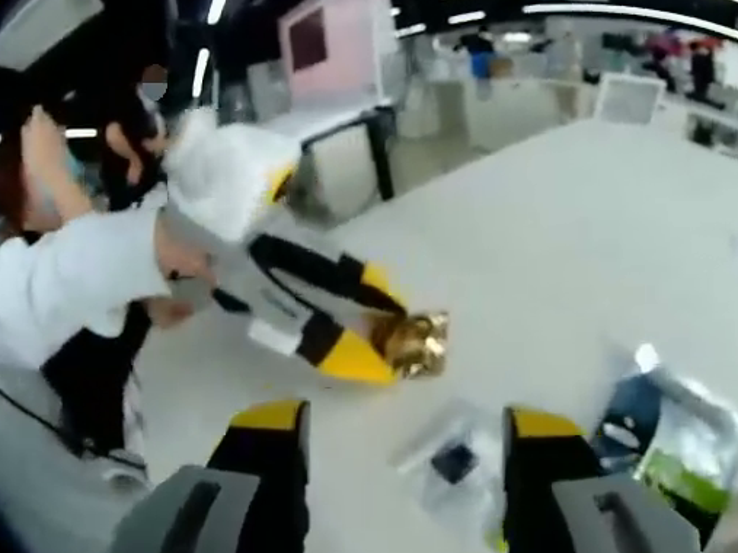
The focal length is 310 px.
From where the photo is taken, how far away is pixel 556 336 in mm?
189

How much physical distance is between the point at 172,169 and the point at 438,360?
20.0 centimetres

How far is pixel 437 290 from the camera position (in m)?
0.263

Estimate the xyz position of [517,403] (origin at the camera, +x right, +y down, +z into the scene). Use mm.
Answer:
(88, 79, 161)

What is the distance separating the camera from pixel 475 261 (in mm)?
282

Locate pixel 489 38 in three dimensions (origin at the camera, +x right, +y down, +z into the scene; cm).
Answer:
(127.2, -269.2, 252.3)

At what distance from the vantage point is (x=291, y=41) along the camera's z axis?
50.4 centimetres

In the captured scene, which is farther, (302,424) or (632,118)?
(632,118)

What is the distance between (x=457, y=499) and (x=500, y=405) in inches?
2.54

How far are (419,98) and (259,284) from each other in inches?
126.74

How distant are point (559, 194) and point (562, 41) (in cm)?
357.3

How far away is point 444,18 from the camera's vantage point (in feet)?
9.528

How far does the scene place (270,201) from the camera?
0.549 ft

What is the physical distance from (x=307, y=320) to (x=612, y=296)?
234 mm

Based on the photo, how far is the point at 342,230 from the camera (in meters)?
0.400

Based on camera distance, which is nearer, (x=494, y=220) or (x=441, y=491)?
(x=441, y=491)

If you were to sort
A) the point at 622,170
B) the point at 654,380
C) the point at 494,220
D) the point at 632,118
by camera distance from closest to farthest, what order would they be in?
the point at 654,380 → the point at 494,220 → the point at 622,170 → the point at 632,118

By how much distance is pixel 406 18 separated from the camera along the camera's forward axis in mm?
3056

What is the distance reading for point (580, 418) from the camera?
13.7 centimetres

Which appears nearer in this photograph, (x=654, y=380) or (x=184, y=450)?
(x=654, y=380)

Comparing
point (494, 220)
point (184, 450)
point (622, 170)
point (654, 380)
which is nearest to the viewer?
point (654, 380)

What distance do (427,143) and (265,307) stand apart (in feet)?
10.372

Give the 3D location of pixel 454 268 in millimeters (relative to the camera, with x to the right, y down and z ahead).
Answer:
(80, -7, 281)
